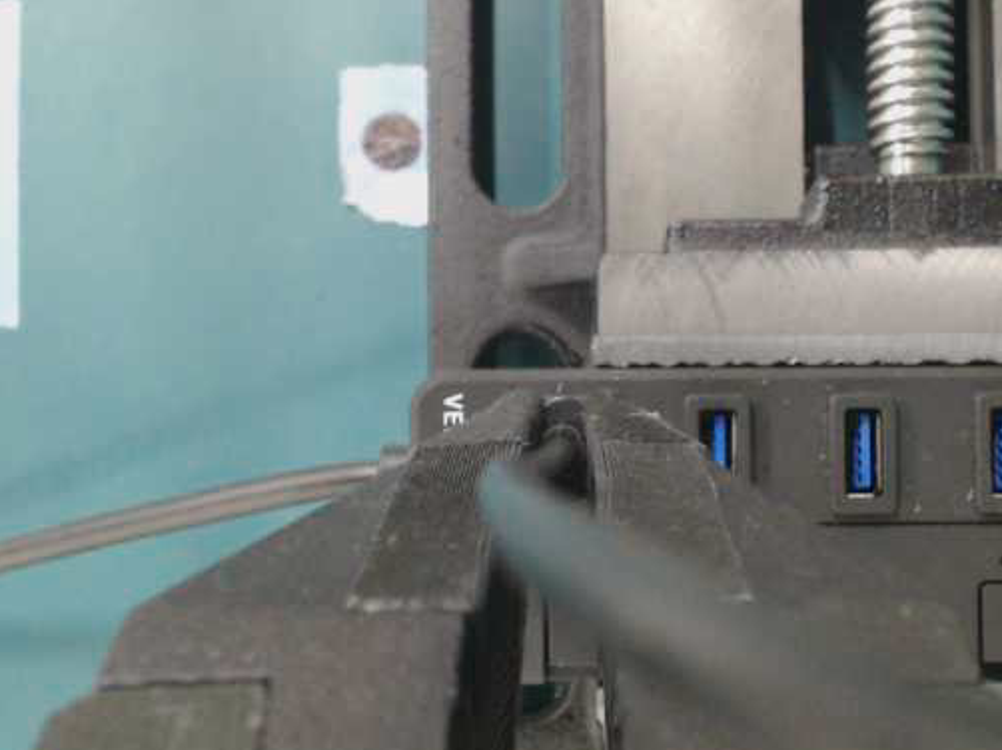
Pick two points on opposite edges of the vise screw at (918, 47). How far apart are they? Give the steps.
Real size ≈ 1.3 cm
Endpoints: (867, 47), (953, 47)
Apparent size = 953 − 867 = 86 px
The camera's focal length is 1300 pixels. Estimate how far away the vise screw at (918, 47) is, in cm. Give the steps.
Distance from the camera = focal length × real size / apparent size = 1300 × 1.3 / 86 = 19.7 cm
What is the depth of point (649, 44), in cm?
21.3
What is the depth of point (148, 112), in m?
0.242
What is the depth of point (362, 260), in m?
0.242
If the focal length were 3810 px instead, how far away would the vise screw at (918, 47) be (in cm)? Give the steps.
Distance from the camera = focal length × real size / apparent size = 3810 × 1.3 / 86 = 57.6 cm
